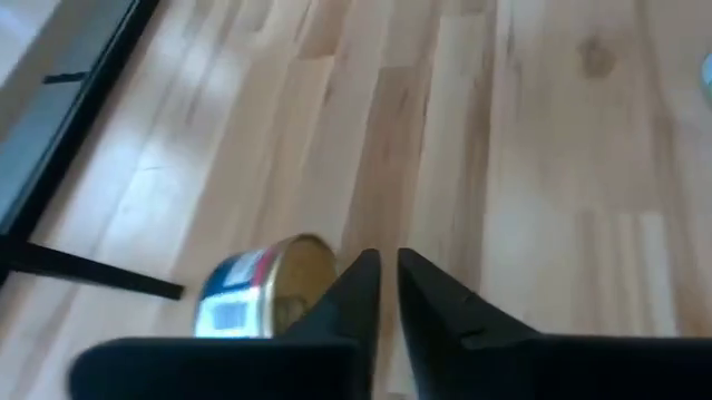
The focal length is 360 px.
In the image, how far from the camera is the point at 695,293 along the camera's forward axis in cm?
16.9

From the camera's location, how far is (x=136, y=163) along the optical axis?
0.34 metres

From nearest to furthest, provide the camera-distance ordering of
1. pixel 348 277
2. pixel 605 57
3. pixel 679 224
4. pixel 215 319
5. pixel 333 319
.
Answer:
pixel 333 319
pixel 348 277
pixel 215 319
pixel 679 224
pixel 605 57

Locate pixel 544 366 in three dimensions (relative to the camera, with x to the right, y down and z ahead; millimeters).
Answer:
(19, 17, 37)

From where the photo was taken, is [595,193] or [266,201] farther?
[266,201]

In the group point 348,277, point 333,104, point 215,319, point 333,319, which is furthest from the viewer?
point 333,104

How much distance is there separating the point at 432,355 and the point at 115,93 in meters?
0.47

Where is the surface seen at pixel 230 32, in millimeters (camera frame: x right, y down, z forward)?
(-134, -177, 384)

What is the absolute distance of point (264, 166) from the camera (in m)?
0.29

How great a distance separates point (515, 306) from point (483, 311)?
0.14m

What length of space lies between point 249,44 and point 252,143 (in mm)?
127

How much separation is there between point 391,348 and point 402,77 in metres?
0.20

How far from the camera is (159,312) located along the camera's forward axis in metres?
0.26

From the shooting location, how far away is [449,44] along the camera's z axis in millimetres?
281

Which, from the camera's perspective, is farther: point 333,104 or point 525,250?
point 333,104

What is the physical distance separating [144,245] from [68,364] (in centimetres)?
10.0

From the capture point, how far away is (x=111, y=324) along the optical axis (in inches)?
10.69

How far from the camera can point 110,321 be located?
273 millimetres

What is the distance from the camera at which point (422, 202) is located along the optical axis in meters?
0.23

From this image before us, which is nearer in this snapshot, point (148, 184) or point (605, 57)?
point (605, 57)

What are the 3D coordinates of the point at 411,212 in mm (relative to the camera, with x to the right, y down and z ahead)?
(36, 8, 233)

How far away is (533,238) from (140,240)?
0.969 ft

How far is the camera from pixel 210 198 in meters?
0.29
